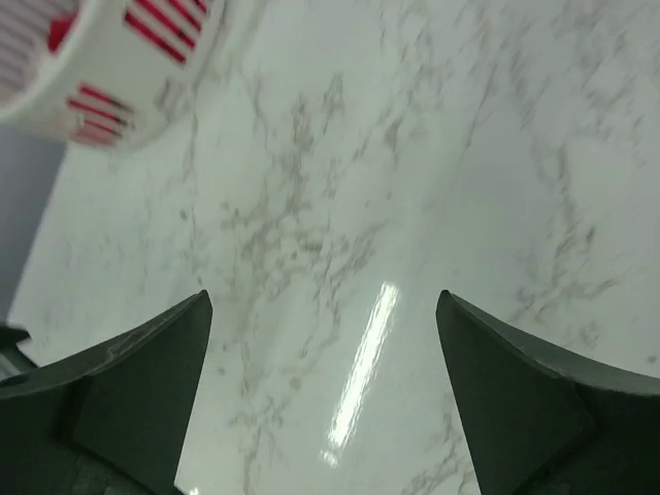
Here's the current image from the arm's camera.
<question>Of the surface at (602, 84) and the surface at (356, 72), which one is farther from the camera?</question>
<answer>the surface at (356, 72)</answer>
<question>Say the depth of the surface at (230, 64). Give it in inches. A rough figure will do.</question>
<answer>20 in</answer>
<question>What's the depth to the surface at (426, 173) (inches)? A rough figure will do.</question>
<answer>15 in</answer>
<question>In this image, which is closer: the surface at (292, 137) or the surface at (15, 289)?</question>
<answer>the surface at (292, 137)</answer>
